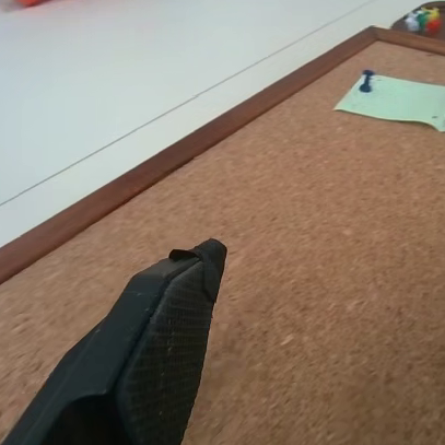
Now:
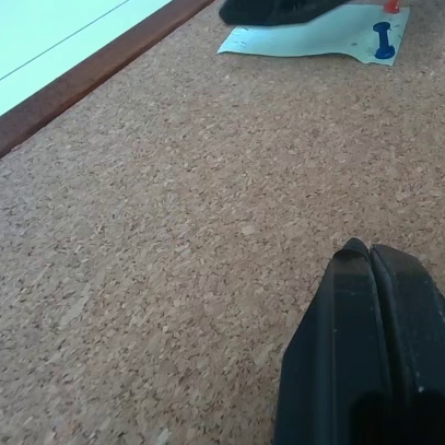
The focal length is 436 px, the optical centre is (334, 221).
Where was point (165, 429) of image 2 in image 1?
[290, 334]
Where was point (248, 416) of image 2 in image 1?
[340, 335]
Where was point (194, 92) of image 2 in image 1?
[315, 136]
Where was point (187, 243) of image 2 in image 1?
[307, 234]
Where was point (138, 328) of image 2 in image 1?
[275, 278]
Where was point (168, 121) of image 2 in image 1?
[297, 154]
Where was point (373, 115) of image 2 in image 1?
[441, 169]
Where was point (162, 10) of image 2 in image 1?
[295, 72]
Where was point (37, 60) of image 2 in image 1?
[201, 97]
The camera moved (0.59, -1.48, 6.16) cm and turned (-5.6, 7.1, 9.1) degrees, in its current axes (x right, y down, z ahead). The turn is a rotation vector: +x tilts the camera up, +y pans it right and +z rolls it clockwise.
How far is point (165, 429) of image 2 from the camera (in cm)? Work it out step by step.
Match in image 1: (290, 334)
Lens distortion: small
With the camera's turn undone = (290, 334) rotated by (5.6, -7.1, -9.1) degrees = (251, 301)
Parallax in y = 301 - 429 = -128 px
Pixels from centre = 301 - 221 = 80 px
Depth = (focal length * move down - pixels from centre * move ahead) / parallax = (436 * (-1.48) - 80 * 6.16) / (-128) = (-645.28 - 492.8) / (-128) = -1138.08 / (-128) = 8.9 cm
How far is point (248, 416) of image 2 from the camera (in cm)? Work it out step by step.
Match in image 1: (340, 335)
Lens distortion: small
With the camera's turn undone = (340, 335) rotated by (5.6, -7.1, -9.1) degrees = (301, 293)
Parallax in y = 293 - 416 = -123 px
Pixels from centre = 293 - 221 = 72 px
Depth = (focal length * move down - pixels from centre * move ahead) / parallax = (436 * (-1.48) - 72 * 6.16) / (-123) = (-645.28 - 443.52) / (-123) = -1088.8 / (-123) = 8.9 cm
